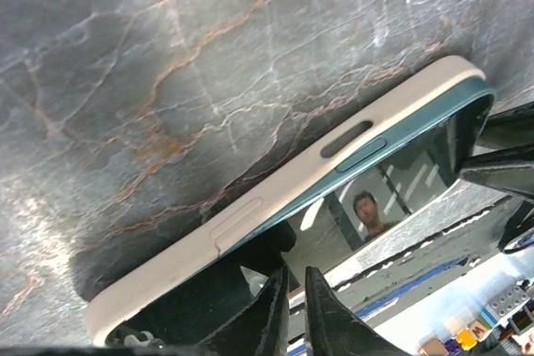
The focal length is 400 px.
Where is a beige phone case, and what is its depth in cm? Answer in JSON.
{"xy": [164, 272], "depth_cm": 11.6}
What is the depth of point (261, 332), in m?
0.09
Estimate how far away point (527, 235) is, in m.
0.37
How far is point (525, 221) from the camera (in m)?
0.34
